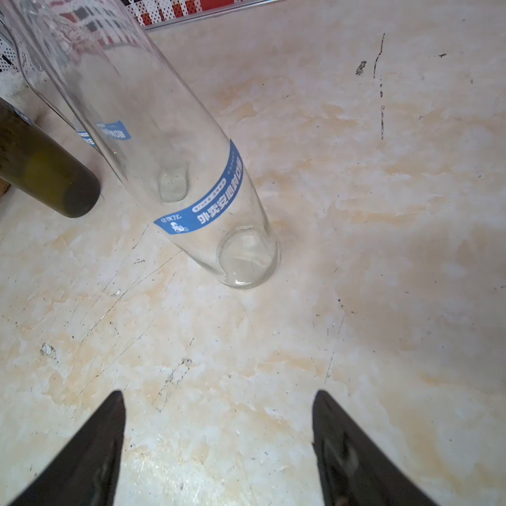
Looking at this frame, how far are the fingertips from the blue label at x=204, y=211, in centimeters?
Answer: That's about 11 centimeters.
